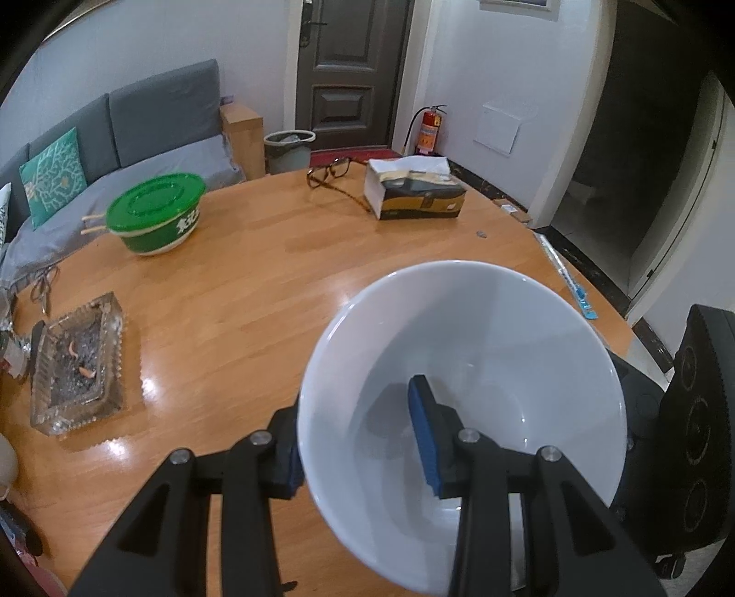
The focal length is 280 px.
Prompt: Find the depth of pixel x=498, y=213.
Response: 0.545 metres

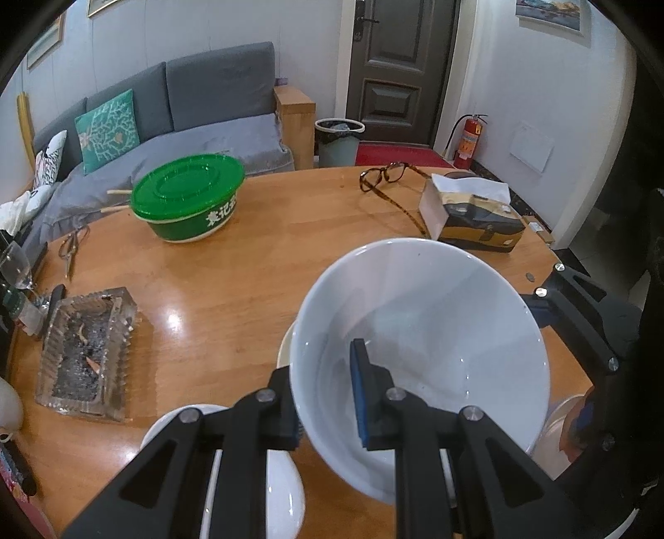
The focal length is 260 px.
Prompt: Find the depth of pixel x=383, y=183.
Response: 0.465 metres

